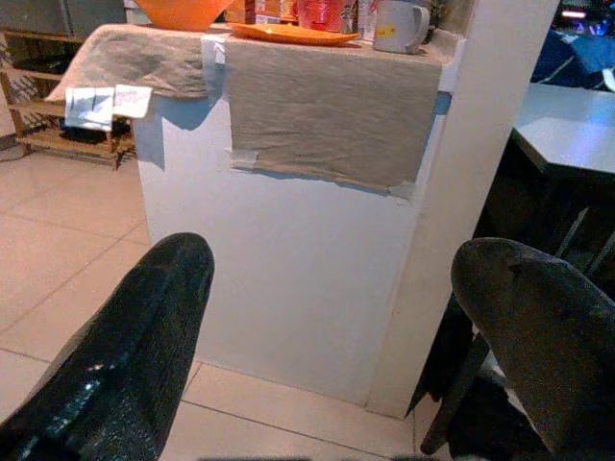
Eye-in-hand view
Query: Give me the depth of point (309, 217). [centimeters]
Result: about 73.4 cm
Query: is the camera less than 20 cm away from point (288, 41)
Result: no
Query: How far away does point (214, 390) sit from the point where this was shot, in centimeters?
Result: about 94.3 cm
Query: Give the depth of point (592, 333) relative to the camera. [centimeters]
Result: about 6.3 cm
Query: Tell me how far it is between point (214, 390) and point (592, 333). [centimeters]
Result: about 99.9 cm
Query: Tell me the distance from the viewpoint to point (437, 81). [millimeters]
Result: about 566 mm
